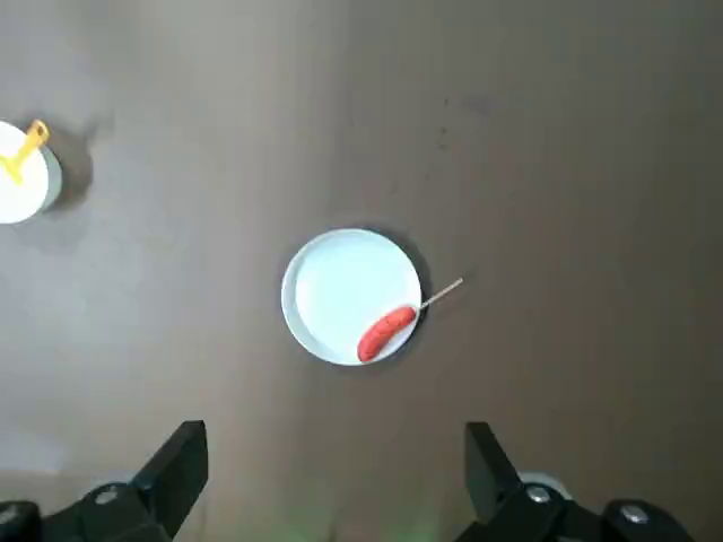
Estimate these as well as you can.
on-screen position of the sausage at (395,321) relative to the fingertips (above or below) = above
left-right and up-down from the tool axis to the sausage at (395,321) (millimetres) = 50 to the right, 56 down
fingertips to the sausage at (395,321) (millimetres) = 419
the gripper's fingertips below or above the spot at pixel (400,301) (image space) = below
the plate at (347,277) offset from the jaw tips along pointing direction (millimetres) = 433
